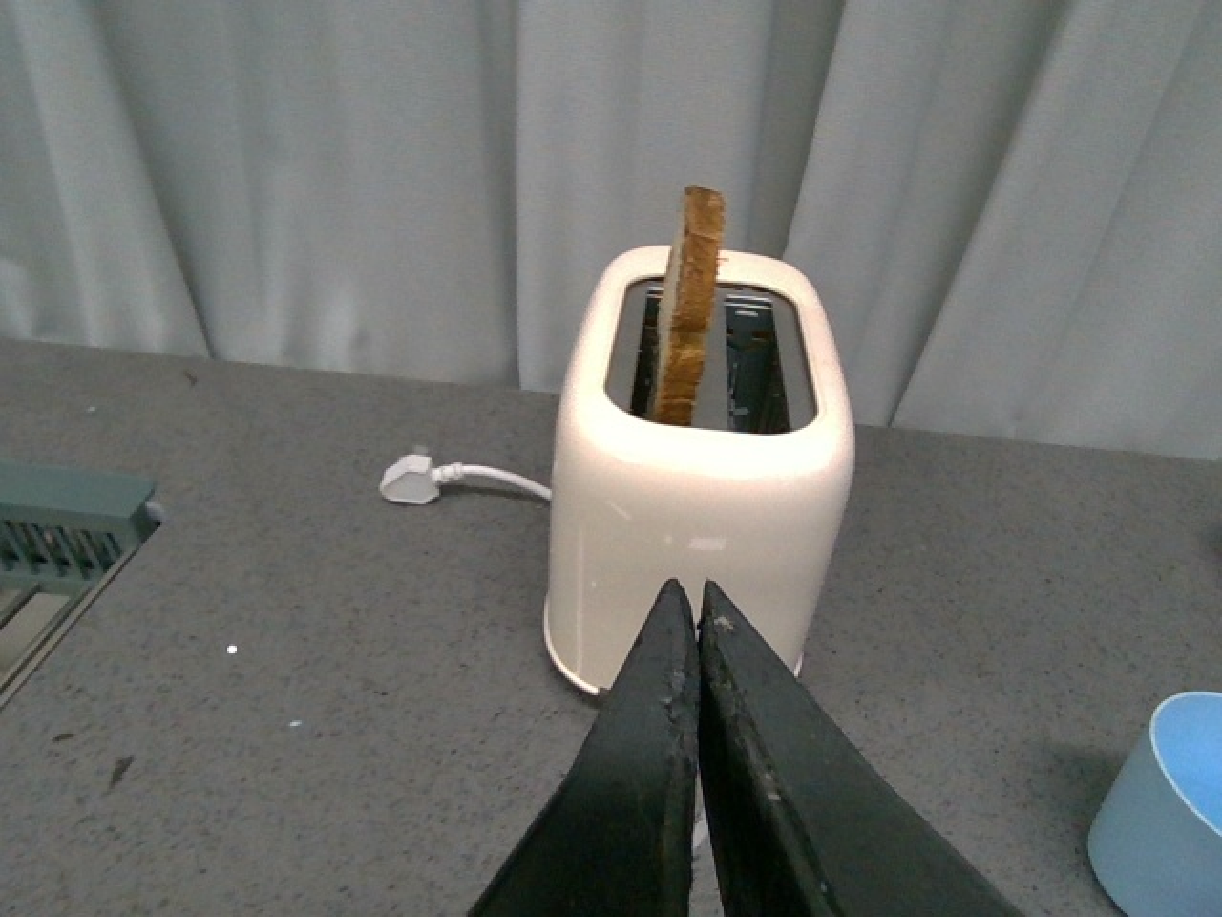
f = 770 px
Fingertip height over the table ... 0.254 m
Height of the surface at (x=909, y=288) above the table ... 0.119 m
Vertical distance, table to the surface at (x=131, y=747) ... 0.000 m
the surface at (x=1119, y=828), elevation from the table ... 0.037 m
